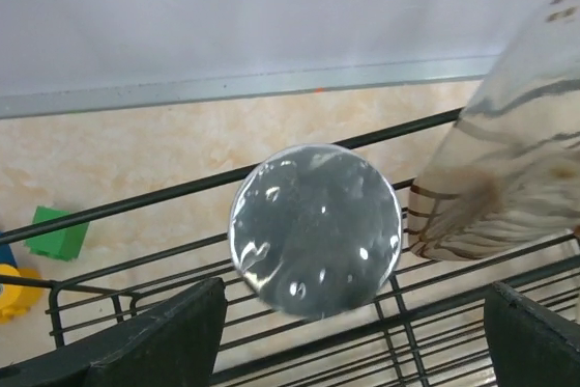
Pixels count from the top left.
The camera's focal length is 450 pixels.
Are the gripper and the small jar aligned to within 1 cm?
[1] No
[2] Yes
1
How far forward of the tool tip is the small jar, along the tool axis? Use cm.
1.2 cm
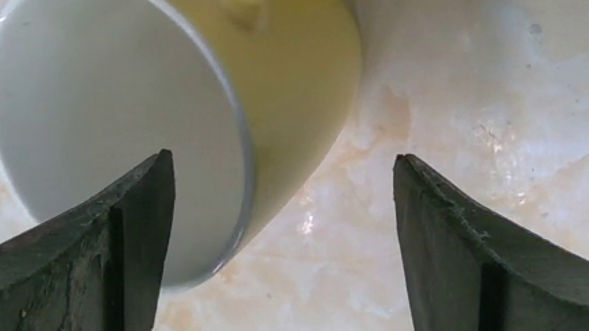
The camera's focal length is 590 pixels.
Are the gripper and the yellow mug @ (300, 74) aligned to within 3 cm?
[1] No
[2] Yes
2
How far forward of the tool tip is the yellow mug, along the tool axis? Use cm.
1.5 cm
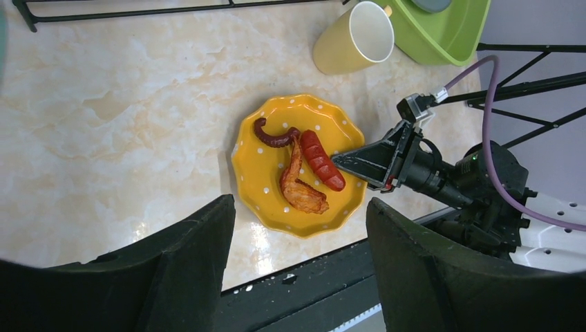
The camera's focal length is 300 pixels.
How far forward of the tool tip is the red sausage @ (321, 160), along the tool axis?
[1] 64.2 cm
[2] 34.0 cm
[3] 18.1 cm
3
